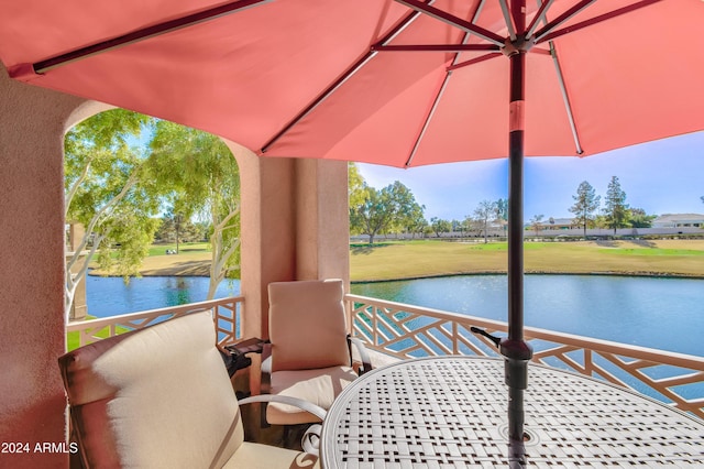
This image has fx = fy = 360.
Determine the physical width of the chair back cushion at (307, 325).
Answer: 0.51 m
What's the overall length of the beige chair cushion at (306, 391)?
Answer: 0.55 m
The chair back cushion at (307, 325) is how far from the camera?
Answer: 2.35 m
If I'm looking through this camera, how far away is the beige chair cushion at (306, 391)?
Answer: 2.01 m
